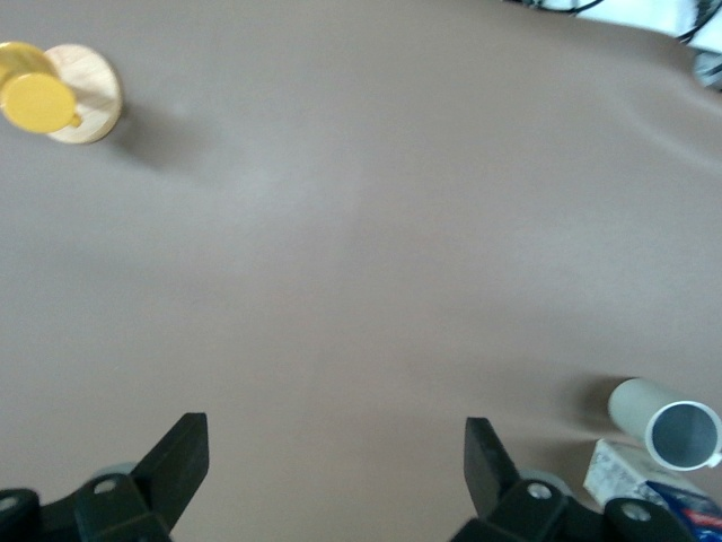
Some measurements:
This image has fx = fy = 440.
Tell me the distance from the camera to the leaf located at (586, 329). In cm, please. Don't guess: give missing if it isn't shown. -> missing
